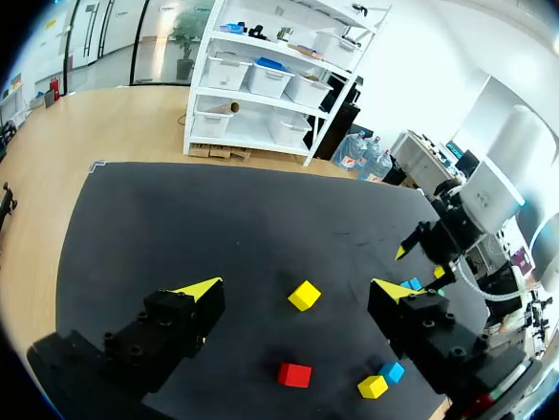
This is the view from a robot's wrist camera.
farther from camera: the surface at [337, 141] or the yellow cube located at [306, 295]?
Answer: The surface at [337, 141].
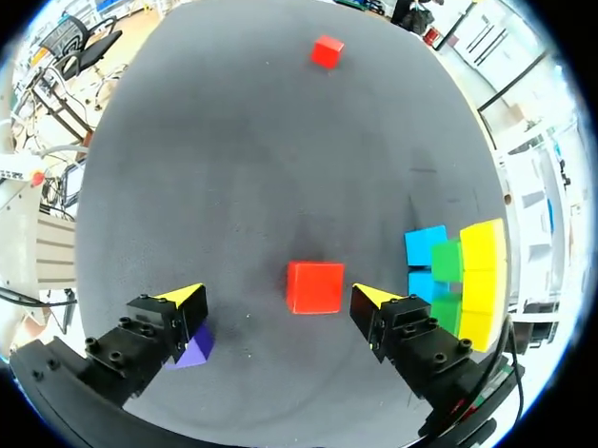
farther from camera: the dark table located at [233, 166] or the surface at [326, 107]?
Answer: The surface at [326, 107].
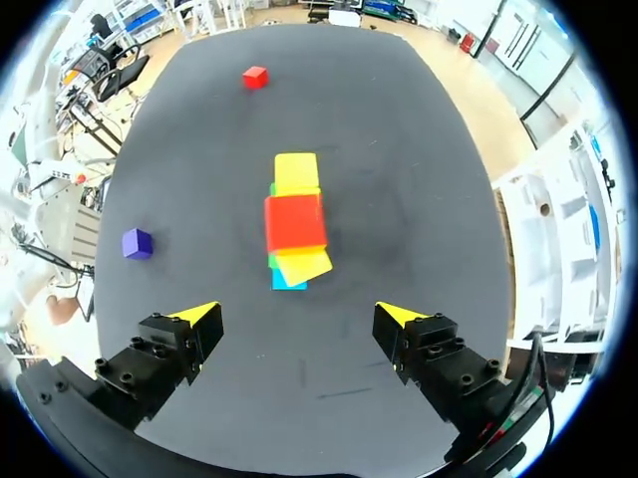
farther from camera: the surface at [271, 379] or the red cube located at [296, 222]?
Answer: The surface at [271, 379].
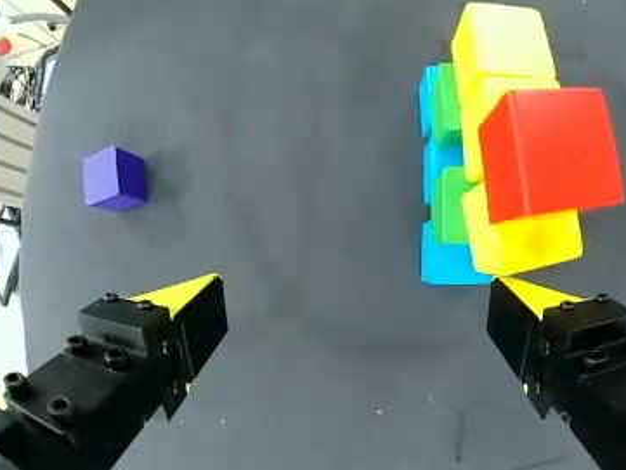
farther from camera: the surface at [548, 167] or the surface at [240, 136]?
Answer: The surface at [240, 136].
